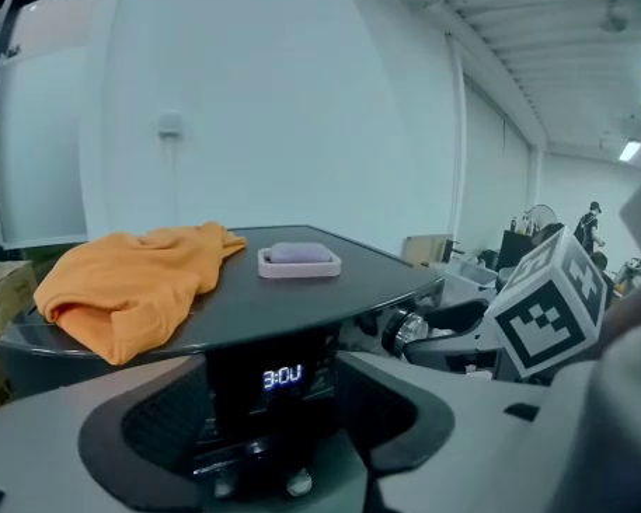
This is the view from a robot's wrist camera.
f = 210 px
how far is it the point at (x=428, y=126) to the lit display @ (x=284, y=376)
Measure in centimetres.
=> That's roughly 171.3cm.
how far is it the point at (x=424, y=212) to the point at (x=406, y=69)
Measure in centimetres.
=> That's roughly 96.7cm.
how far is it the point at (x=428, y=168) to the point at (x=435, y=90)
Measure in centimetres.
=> That's roughly 61.9cm.
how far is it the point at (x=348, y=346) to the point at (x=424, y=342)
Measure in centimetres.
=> That's roughly 8.4cm.
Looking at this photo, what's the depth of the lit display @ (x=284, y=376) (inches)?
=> 7.5in or so.
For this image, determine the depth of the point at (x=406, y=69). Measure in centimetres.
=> Somewhere near 110.2cm.
